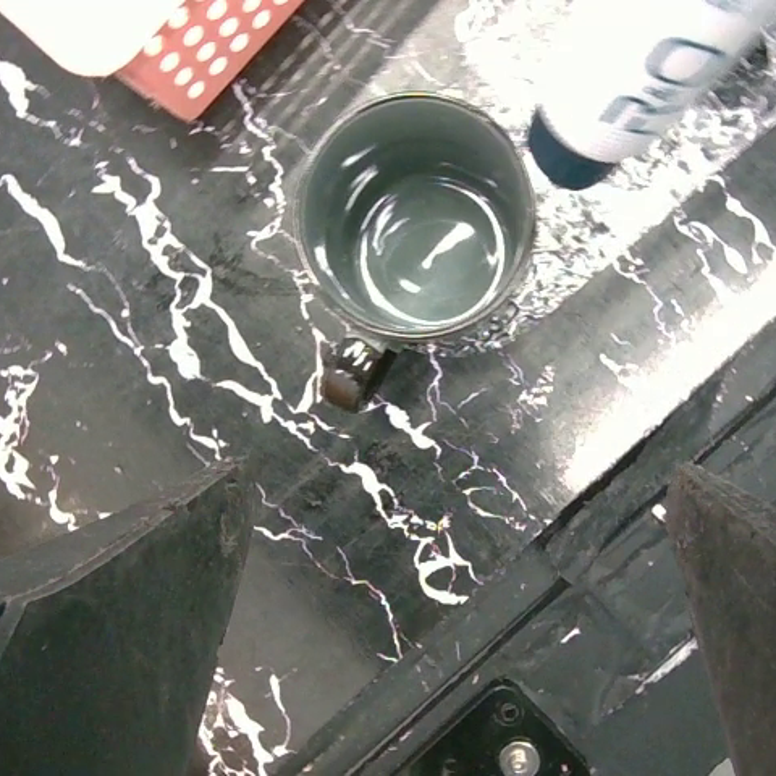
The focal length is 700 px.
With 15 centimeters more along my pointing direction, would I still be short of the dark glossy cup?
Yes.

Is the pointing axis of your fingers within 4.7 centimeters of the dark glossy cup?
No.

